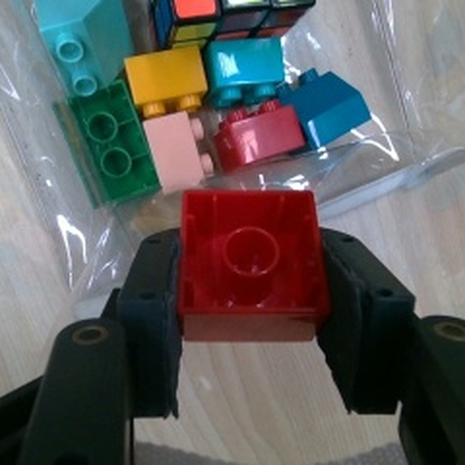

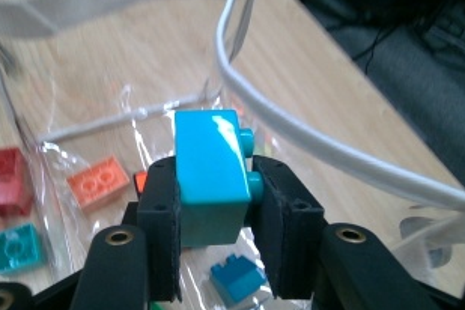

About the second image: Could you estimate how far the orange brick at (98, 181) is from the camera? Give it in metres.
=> 0.286 m
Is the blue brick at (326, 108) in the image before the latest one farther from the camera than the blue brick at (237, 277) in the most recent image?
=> no
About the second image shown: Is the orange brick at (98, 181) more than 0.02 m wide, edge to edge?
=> yes
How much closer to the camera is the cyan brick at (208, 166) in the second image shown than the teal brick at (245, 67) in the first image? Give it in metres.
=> 0.085 m
